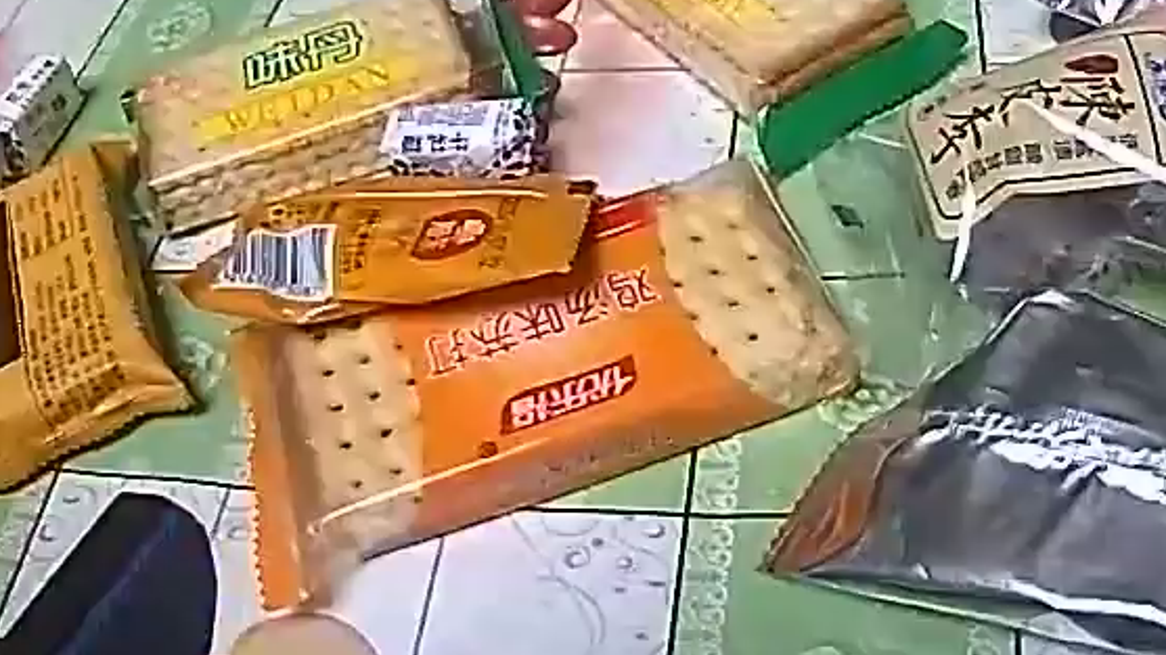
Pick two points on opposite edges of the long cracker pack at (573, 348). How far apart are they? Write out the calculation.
Real size ≈ 12.0 cm
Opposite edges: (249, 476), (804, 259)
Size in the image = √((804 - 249)² + (476 - 259)²) = 596 px
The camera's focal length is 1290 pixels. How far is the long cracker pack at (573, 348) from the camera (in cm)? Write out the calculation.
Depth = focal length × real size / size in the image = 1290 × 12.0 / 596 = 26.0 cm
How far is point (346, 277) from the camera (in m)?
0.242
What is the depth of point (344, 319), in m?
0.252
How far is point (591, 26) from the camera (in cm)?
34.5
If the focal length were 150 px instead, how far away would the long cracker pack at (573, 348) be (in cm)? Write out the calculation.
Depth = focal length × real size / size in the image = 150 × 12.0 / 596 = 3.0 cm
